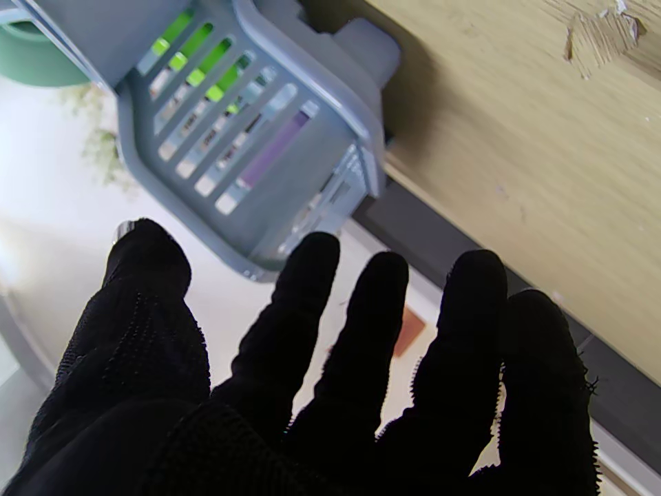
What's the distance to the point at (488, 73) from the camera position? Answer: approx. 9.0 in
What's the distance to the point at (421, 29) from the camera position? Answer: approx. 9.3 in
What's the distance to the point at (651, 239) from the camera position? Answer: approx. 10.0 in
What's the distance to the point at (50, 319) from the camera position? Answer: approx. 30.1 in
